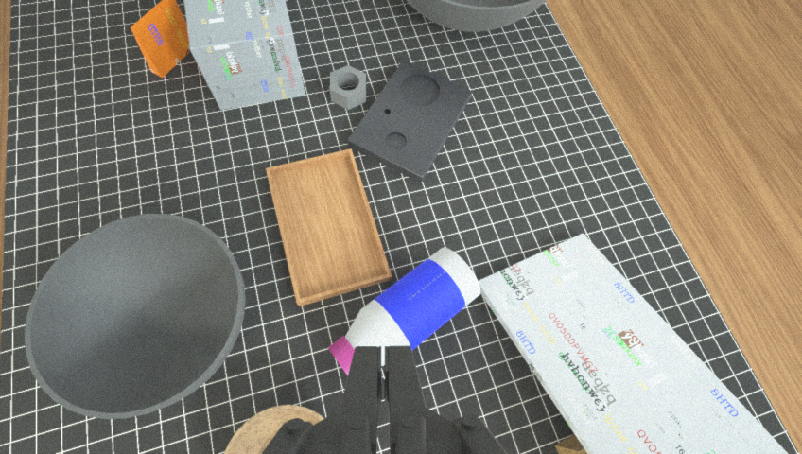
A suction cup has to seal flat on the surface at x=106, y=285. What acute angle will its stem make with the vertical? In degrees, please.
52
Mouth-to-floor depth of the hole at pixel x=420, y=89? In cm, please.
0.3
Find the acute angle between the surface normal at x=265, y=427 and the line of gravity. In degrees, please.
61
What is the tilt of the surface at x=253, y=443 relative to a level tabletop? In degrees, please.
58
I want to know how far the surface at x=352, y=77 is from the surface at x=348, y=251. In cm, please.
16.7
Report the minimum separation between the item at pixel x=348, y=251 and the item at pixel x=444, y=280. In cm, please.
1.0
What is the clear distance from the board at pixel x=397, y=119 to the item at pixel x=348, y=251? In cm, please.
0.6
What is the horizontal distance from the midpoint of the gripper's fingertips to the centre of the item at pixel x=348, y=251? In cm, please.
12.6
